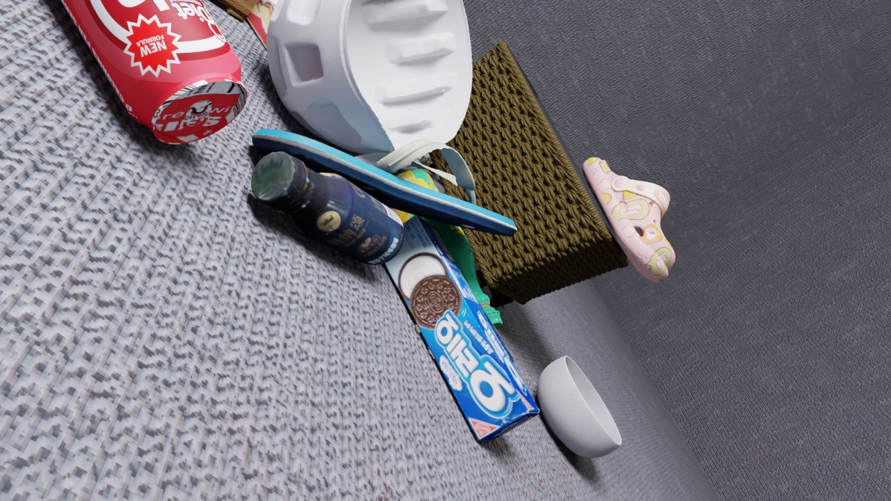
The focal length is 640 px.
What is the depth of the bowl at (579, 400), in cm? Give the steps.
Edges: (548, 365), (608, 454)
Physical size ≈ 14.0 cm
Apparent size = √((608 − 548)² + (454 − 365)²) = 107 px
Distance = focal length × physical size / apparent size = 640 × 14.0 / 107 = 83.7 cm
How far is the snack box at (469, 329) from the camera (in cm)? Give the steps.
Edges: (404, 223), (515, 427)
Physical size ≈ 22.8 cm
Apparent size = √((515 − 404)² + (427 − 223)²) = 232 px
Distance = focal length × physical size / apparent size = 640 × 22.8 / 232 = 62.9 cm
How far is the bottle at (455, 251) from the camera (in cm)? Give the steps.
Edges: (406, 169), (497, 327)
Physical size ≈ 20.9 cm
Apparent size = √((497 − 406)² + (327 − 169)²) = 182 px
Distance = focal length × physical size / apparent size = 640 × 20.9 / 182 = 73.5 cm
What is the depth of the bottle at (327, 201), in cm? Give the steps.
Edges: (253, 170), (401, 244)
Physical size ≈ 13.6 cm
Apparent size = √((401 − 253)² + (244 − 170)²) = 165 px
Distance = focal length × physical size / apparent size = 640 × 13.6 / 165 = 52.8 cm
